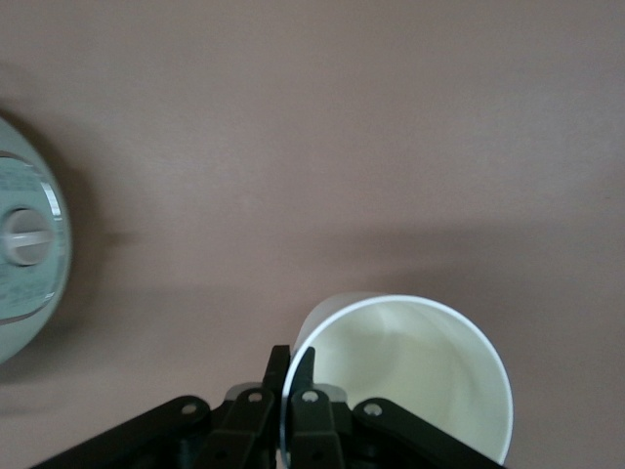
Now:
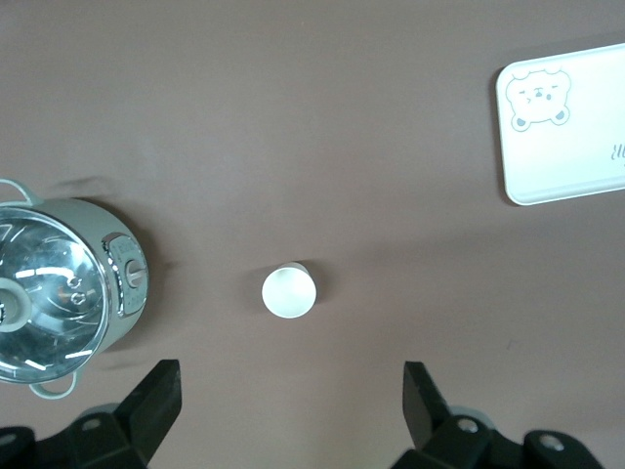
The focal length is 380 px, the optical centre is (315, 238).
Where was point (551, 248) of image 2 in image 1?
out of view
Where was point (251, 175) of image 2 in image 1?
[280, 92]
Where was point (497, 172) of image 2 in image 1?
out of view
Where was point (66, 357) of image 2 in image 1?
out of view
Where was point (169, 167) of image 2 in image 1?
[135, 62]
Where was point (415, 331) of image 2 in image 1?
[532, 399]
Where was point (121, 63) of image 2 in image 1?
out of view
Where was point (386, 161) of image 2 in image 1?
[518, 95]
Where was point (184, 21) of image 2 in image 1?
out of view
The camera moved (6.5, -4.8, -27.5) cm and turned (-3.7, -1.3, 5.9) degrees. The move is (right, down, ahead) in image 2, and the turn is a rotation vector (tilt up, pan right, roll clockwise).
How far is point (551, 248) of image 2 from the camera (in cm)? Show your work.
Same point in image 1: out of view, so can't triangulate
Estimated depth ≈ 62.7 cm
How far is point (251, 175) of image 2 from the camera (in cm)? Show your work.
Same point in image 1: (280, 92)
Lens distortion: small
With the camera's turn undone = (280, 92) rotated by (3.7, 1.3, -5.9) degrees = (271, 68)
Shift in y = 68 − 175 = -107 px
Pixels from centre = 68 − 238 = -170 px
Depth = (focal length × move down − pixels from centre × move ahead) / shift = (380 × (-4.8) − (-170) × (-27.5)) / (-107) = (-1824 − 4675) / (-107) = -6499 / (-107) = 60.7 cm
